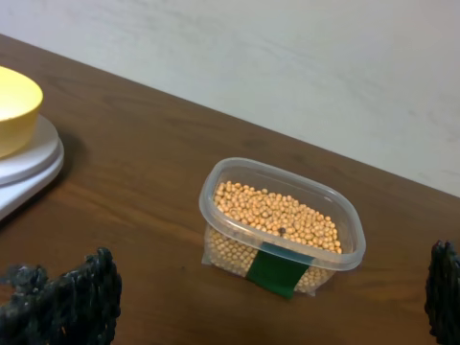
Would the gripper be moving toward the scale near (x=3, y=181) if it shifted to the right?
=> No
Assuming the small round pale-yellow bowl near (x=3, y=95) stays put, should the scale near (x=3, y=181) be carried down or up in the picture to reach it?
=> up
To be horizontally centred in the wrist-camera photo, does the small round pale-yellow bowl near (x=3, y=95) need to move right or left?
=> right
